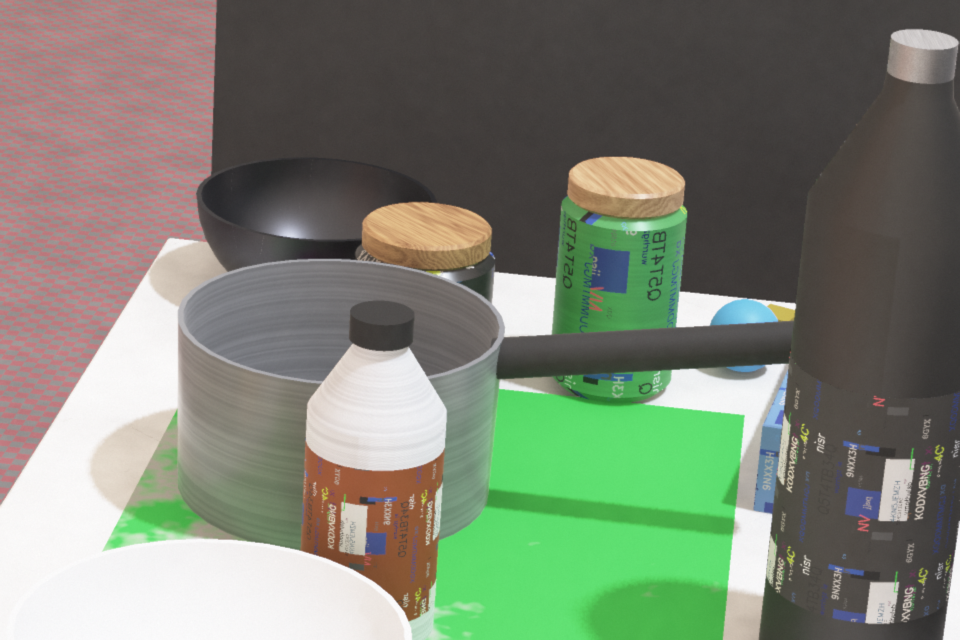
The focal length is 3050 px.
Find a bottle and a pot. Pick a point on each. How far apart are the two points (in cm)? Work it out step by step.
Bottle: at (378, 463), depth: about 140.8 cm
Pot: at (308, 337), depth: about 166.8 cm
Offset across the image: about 7.4 cm
Depth offset = 166.8 - 140.8 = 26.0 cm
Total distance = sqrt(offset across the image^2 + depth offset^2) = sqrt(7.4^2 + 26.0^2) = 27.0 cm
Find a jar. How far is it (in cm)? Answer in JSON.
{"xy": [619, 263], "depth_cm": 169.8}
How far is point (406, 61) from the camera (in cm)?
206.7
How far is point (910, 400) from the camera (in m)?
1.379
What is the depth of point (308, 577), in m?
1.409
